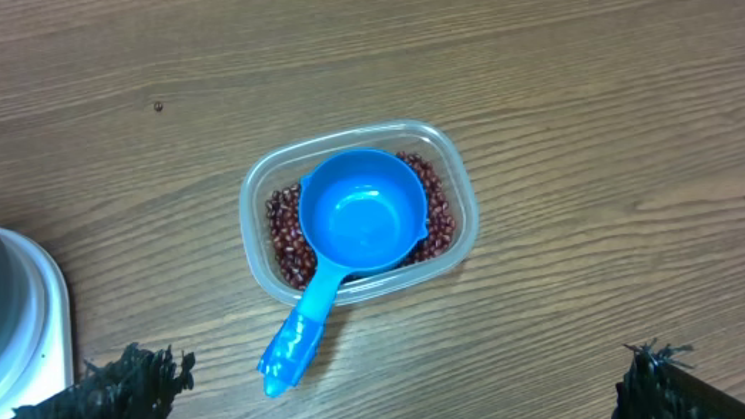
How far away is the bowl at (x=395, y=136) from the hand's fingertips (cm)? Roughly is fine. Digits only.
26
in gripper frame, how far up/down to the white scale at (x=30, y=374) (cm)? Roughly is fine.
down 16
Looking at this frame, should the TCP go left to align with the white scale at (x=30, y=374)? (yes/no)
yes
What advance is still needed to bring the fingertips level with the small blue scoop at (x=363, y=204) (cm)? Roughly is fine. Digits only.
26
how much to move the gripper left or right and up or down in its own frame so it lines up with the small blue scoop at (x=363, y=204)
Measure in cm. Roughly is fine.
left 3, then down 7
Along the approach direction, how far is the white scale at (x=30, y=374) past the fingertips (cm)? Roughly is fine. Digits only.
16
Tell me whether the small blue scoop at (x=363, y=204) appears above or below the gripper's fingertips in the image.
above
